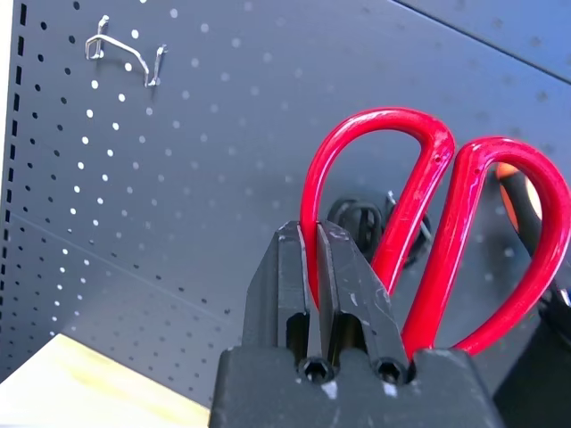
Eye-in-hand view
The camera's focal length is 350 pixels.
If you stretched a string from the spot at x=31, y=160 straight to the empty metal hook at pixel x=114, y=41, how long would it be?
approx. 13.8 centimetres
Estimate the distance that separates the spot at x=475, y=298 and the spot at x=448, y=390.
approx. 24.9 centimetres
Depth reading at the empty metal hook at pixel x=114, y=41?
approx. 25.2 centimetres
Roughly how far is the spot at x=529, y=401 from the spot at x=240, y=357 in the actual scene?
approx. 22.2 centimetres
